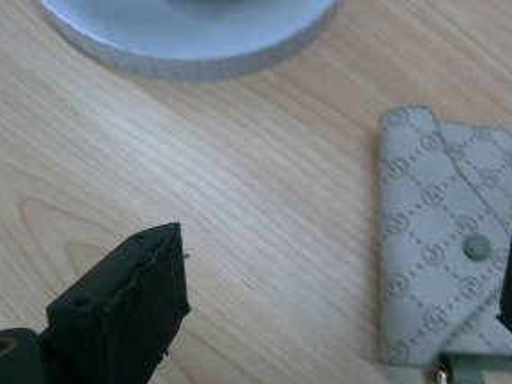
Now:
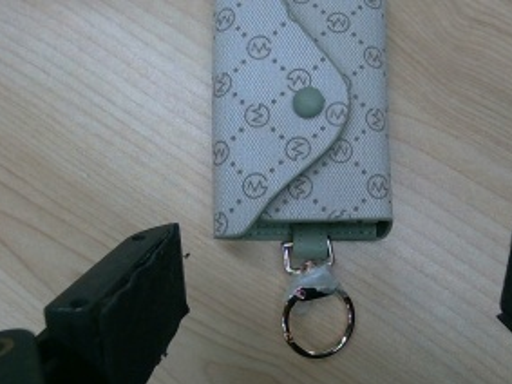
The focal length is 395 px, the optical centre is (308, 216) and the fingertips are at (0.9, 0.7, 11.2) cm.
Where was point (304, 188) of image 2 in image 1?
[471, 324]
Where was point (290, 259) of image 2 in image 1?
out of view
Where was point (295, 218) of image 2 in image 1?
[465, 351]
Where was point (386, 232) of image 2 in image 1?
out of view
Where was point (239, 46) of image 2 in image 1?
[413, 192]
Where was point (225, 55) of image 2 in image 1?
[400, 198]
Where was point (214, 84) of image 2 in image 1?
[386, 220]
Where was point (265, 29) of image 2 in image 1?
[436, 181]
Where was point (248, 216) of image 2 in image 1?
[431, 348]
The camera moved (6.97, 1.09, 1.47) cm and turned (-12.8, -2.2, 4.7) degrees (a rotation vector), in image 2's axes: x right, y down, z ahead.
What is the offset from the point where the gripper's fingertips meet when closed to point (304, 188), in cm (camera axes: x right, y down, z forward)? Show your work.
Match in image 1: (471, 324)
Lens distortion: small
Corrected for the turn = (471, 324) rotated by (12.8, 2.2, -4.7) degrees = (488, 220)
Disparity in x = 488 - 304 = 184 px
Pixels from centre = 488 - 308 = 180 px
Depth = (focal length · move right - pixels from centre · move ahead) / disparity = (395 · 6.97 - 180 · 1.47) / 184 = (2753.15 - 264.6) / 184 = 2488.55 / 184 = 13.5 cm
Right of the camera = (x - centre x) · depth / focal length = (304 - 308) · 13.5 / 395 = -0.1 cm
Down from the camera = (y - centre y) · depth / focal length = (188 - 216) · 13.5 / 395 = -1.0 cm
From the fingertips = (right, down, depth) - fingertips = (-0.1, -1.0, 13.5) - (0.9, 0.7, 11.2) = (-1.0, -1.7, 2.3) cm
Between the fingers? no
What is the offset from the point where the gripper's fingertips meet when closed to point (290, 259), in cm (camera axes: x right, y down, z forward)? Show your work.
Match in image 1: out of view, so can't triangulate
Estimated depth ≈ 14.9 cm
Right of the camera = (x - centre x) · depth / focal length = (290 - 308) · 14.9 / 395 = -0.7 cm
Down from the camera = (y - centre y) · depth / focal length = (259 - 216) · 14.9 / 395 = 1.6 cm
From the fingertips = (right, down, depth) - fingertips = (-0.7, 1.6, 14.9) - (0.9, 0.7, 11.2) = (-1.6, 0.9, 3.7) cm
Between the fingers? no
